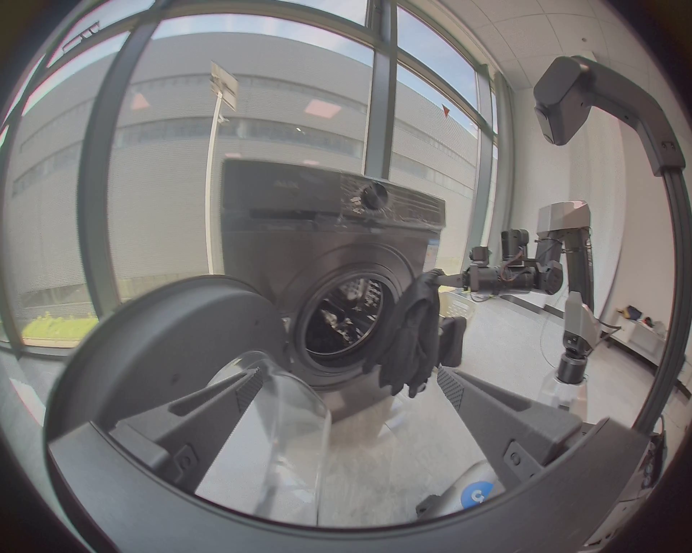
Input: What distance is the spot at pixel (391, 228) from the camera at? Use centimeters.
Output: 43.2 centimeters
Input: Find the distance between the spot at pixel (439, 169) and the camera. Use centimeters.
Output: 127.9 centimeters
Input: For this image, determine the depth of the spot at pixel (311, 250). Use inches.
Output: 14.1 inches
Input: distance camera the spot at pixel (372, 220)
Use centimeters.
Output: 39.7 centimeters
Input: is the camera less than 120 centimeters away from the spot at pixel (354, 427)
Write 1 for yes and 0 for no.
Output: 1
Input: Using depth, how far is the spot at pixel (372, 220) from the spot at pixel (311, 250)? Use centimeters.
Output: 14.9 centimeters
